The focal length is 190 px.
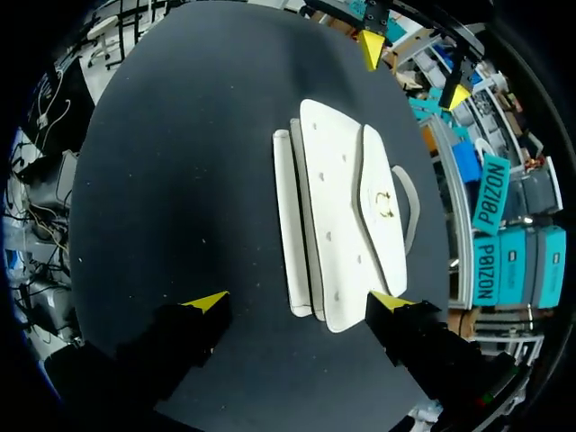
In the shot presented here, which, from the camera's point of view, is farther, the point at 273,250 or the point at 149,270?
the point at 273,250

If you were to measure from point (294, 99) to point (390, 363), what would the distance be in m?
0.44

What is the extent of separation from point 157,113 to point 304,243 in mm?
218

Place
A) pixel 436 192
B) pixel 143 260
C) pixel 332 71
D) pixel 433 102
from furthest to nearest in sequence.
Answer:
1. pixel 433 102
2. pixel 436 192
3. pixel 332 71
4. pixel 143 260

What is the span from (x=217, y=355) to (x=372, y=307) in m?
0.14

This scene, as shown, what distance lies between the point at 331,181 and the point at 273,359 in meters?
0.18

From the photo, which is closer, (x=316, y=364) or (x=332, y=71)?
(x=316, y=364)

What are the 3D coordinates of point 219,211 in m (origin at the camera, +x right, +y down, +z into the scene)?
(-0.071, -0.010, 0.160)

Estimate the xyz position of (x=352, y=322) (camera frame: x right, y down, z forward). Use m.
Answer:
(0.045, 0.083, 0.140)

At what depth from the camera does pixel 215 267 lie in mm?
151

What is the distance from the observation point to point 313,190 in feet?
0.45

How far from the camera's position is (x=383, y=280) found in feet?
0.55

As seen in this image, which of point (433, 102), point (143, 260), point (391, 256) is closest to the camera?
point (143, 260)

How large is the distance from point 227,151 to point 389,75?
0.60m

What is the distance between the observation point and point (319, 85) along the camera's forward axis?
9.82 inches

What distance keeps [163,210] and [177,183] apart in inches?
1.10

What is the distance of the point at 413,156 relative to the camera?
35.1 cm

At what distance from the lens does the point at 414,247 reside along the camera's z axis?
0.29 m

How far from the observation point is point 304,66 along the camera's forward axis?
24.6 cm

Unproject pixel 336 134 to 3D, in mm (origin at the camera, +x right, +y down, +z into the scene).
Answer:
(34, -80, 157)

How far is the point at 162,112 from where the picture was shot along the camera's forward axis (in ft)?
0.46

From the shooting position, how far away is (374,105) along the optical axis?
315 mm

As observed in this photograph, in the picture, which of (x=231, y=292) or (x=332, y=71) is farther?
(x=332, y=71)
